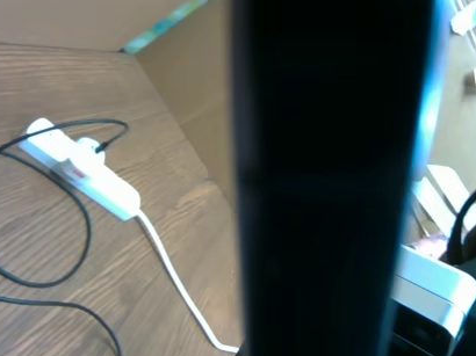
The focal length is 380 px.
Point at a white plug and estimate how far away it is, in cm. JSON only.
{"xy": [71, 158], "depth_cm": 54.4}
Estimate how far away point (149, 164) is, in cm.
81.1
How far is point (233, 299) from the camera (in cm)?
86.3
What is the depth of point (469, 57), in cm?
89.7
